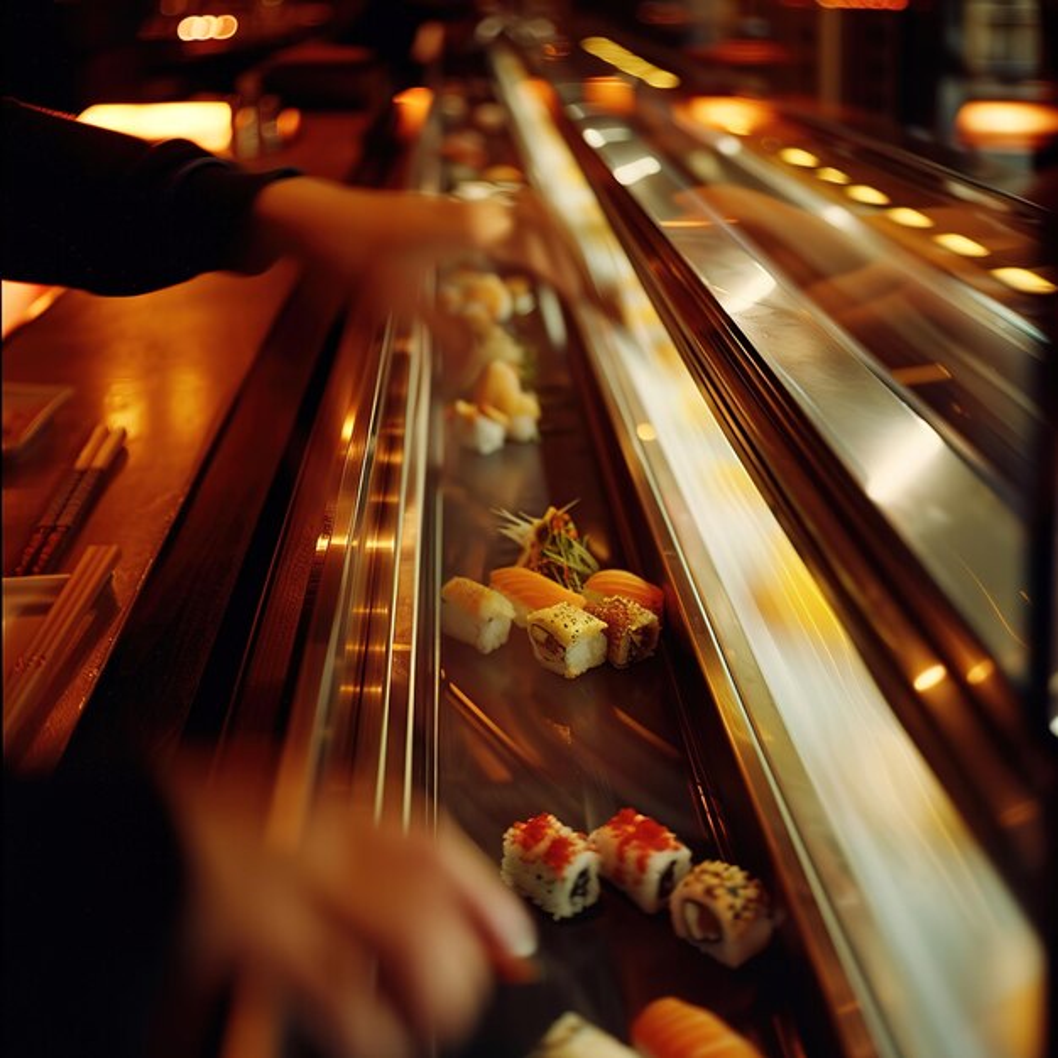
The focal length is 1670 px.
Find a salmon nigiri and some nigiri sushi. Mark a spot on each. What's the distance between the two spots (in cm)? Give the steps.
Salmon nigiri: pixel (529, 592), depth ≈ 83.3 cm
Nigiri sushi: pixel (687, 1033), depth ≈ 61.3 cm
Gap across the image ≈ 16.5 cm
Depth gap = 83.3 − 61.3 = 22.0 cm
Distance = √(gap across the image² + depth gap²) = √(16.5² + 22.0²) = 27.5 cm
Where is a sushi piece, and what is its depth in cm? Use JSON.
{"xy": [551, 866], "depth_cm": 66.6}
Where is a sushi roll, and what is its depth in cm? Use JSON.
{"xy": [722, 911], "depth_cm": 63.0}
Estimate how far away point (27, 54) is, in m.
0.851
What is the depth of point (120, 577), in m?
0.784
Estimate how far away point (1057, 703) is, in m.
0.539
